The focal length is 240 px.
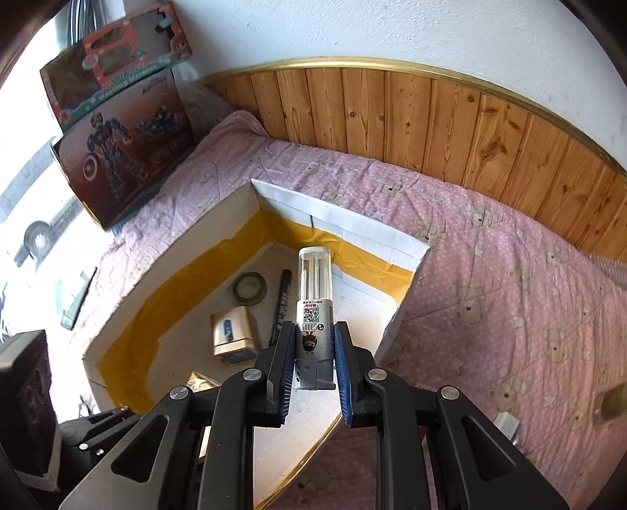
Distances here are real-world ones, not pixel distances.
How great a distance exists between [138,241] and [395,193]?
0.55 m

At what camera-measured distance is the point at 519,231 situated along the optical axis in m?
0.32

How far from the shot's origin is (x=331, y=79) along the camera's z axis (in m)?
0.39

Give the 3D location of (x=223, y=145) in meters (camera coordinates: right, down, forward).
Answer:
(-0.250, -0.335, 0.581)

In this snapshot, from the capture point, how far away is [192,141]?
68.7cm

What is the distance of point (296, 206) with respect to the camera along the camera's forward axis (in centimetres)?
25.9

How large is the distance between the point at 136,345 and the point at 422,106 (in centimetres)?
57.9

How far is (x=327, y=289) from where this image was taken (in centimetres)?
13.1

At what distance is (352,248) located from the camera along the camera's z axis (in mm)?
253

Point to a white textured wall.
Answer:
(352, 28)

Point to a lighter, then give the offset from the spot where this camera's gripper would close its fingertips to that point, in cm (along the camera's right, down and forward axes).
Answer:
(314, 309), offset (-0.1, -1.4, -0.7)

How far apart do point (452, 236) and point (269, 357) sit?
35.5cm

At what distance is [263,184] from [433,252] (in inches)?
10.00

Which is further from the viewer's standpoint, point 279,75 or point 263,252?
point 279,75

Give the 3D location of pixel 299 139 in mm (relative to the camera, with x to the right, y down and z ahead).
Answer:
(-37, -333, 575)

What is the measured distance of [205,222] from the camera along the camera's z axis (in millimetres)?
250

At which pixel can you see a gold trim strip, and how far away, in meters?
[392, 65], 0.306 meters

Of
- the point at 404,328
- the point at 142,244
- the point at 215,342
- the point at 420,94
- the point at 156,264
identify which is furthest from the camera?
the point at 142,244

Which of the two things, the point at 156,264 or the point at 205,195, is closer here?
the point at 156,264

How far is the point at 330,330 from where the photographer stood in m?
0.12
